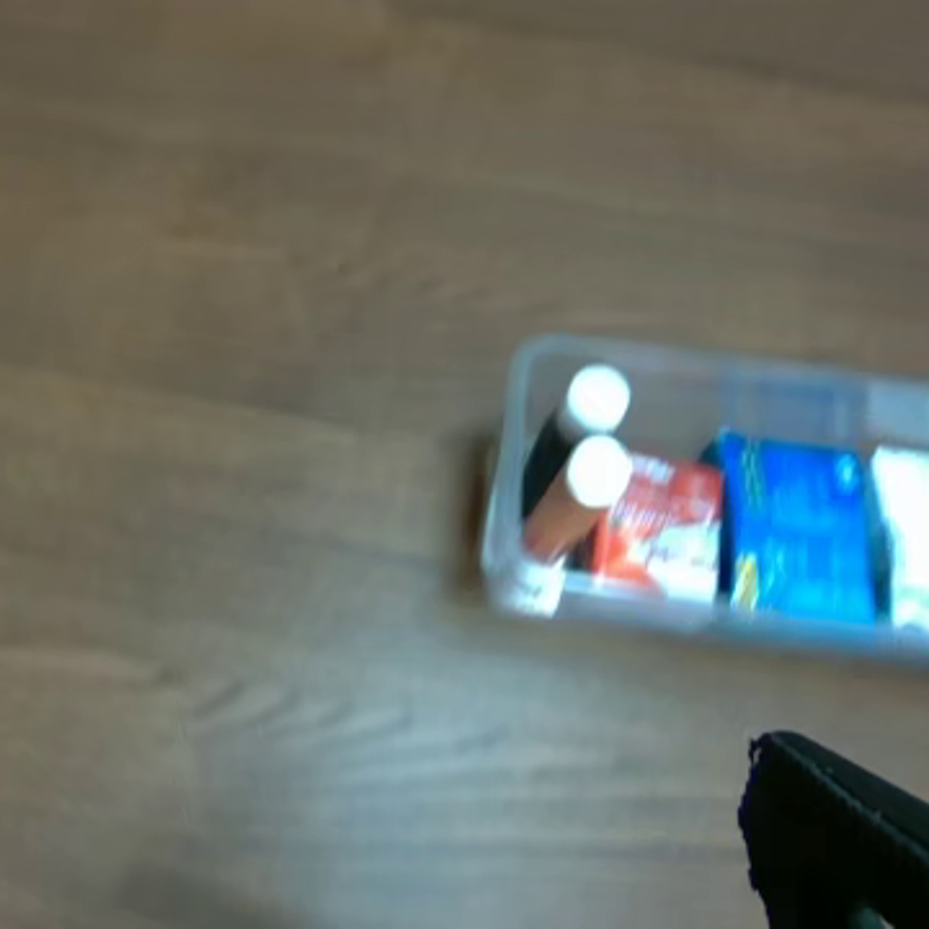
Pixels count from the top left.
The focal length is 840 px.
In real life, the one that is shorter in length out of the white cap at x=599, y=468 and the blue box at x=793, y=486 is the white cap.
compared to the white cap at x=599, y=468, the blue box at x=793, y=486 is more to the right in this shot.
To sit at the horizontal centre of the frame, the container at x=703, y=390 should move left.
